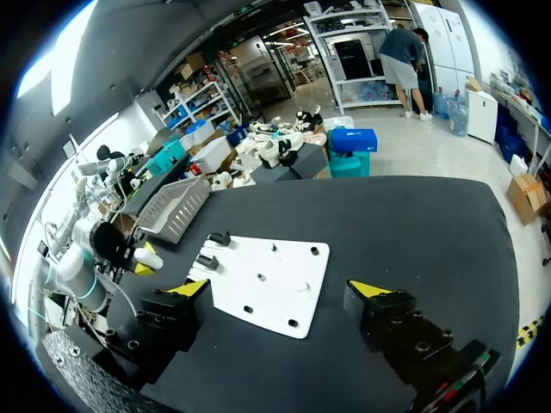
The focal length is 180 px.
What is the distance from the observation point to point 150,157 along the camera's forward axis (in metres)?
3.322

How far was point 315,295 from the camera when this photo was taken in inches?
9.62

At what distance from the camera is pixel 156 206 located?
69.9 centimetres

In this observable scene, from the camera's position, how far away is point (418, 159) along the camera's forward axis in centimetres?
128.1

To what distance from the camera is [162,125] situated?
3866 millimetres

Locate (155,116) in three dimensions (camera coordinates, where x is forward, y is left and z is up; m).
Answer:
(3.629, 3.456, 2.783)

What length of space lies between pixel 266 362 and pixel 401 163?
176.8cm

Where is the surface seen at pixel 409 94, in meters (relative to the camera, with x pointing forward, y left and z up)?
(1.705, -1.927, 1.810)

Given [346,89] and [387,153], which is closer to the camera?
[387,153]

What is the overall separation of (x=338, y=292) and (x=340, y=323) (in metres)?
0.049

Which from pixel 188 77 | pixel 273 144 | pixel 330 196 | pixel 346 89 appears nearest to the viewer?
pixel 330 196

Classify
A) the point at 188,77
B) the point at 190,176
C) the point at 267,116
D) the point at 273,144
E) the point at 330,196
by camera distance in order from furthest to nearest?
the point at 267,116 → the point at 188,77 → the point at 190,176 → the point at 273,144 → the point at 330,196

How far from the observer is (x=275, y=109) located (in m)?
3.960

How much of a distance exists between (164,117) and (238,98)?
2.555 meters

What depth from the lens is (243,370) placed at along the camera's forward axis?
202mm

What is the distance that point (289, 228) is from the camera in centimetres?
35.9

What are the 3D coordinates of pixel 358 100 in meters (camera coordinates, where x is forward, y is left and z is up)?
(2.331, -1.300, 1.904)

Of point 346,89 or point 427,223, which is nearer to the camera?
point 427,223

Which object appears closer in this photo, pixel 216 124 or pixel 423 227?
pixel 423 227

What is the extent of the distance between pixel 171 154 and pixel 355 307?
170.0 centimetres

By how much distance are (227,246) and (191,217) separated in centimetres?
24.6

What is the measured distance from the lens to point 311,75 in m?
3.879

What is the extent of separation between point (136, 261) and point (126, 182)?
2.433 meters
